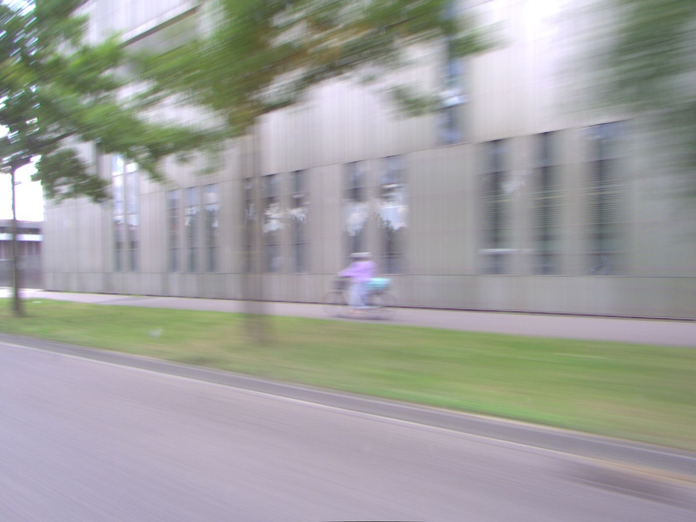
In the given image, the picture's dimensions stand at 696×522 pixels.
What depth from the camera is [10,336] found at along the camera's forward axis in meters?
9.85

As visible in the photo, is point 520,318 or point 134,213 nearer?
point 520,318

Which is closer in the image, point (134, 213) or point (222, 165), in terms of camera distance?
point (222, 165)

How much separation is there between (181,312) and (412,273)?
7.25 m

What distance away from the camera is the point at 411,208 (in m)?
13.4

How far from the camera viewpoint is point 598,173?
1059 cm

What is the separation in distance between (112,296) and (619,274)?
21363mm

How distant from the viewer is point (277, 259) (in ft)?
54.6

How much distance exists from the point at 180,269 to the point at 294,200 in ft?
23.3

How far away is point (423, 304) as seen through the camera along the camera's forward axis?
13.2 metres

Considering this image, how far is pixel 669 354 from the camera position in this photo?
6.39 metres

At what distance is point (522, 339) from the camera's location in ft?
26.3

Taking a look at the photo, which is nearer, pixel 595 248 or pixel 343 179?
pixel 595 248

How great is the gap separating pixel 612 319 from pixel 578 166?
150 inches

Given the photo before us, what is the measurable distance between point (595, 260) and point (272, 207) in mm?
11502

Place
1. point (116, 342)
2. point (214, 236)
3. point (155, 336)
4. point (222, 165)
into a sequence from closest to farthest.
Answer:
point (116, 342) → point (155, 336) → point (222, 165) → point (214, 236)

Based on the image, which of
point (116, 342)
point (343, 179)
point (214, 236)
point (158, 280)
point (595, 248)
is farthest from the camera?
point (158, 280)

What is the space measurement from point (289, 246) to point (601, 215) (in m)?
10.4

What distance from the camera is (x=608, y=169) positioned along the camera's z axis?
10.4 metres

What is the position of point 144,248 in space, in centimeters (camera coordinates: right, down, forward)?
(-1000, -59, 2161)

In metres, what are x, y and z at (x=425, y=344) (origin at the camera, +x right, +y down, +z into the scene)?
(1.47, 1.52, 8.01)

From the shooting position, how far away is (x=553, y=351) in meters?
7.19

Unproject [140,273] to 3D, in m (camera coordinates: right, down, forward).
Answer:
(-10.23, 0.60, 21.74)
